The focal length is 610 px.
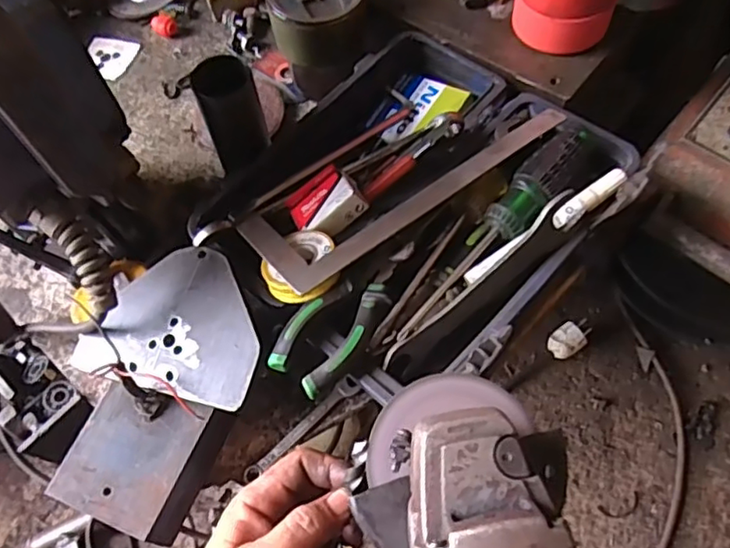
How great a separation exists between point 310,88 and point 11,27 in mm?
355

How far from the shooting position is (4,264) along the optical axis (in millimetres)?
546

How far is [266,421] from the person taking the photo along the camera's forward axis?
46.4 cm

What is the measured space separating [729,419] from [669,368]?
8.7 cm

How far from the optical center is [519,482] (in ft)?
0.84

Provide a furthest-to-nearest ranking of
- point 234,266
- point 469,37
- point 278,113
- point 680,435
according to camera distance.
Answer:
point 680,435, point 278,113, point 469,37, point 234,266

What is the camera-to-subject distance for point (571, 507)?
69.9 cm

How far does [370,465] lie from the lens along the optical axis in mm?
317

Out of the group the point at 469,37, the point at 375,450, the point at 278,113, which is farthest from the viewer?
the point at 278,113

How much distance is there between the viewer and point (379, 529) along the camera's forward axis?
0.30 m

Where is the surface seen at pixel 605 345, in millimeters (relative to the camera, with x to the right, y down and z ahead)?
(311, 93, 782)

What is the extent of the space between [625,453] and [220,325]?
1.770 ft

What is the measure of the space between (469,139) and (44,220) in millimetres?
309

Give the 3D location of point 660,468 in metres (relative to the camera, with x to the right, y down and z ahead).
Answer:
(0.346, 0.228, 0.708)

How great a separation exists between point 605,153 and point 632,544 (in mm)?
460

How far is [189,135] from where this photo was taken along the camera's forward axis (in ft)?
1.95

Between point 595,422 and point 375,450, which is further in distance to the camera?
point 595,422

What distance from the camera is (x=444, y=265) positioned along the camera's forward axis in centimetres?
43.5

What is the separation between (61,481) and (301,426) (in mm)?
164

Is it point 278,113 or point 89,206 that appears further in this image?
point 278,113

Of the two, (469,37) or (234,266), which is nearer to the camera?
(234,266)

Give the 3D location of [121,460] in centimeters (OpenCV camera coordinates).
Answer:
(-16.5, 12.6, 41.0)

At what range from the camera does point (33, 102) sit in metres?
0.28
